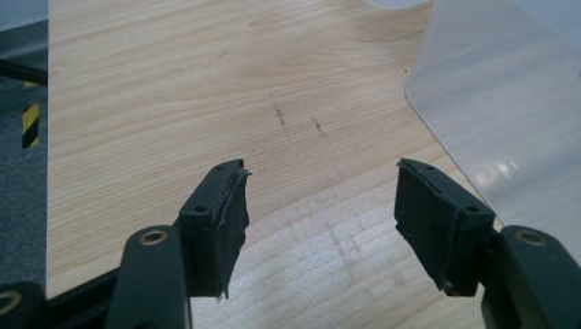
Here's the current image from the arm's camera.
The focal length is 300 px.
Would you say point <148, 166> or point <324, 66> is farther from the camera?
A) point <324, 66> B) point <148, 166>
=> A
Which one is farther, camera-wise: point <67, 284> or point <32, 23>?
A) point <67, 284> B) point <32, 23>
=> B
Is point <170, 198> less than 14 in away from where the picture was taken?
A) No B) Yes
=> B
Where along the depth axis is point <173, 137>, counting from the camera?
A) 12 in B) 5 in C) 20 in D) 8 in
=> D
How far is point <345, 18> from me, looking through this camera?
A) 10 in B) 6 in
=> A
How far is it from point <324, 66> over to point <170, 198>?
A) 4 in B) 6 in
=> B
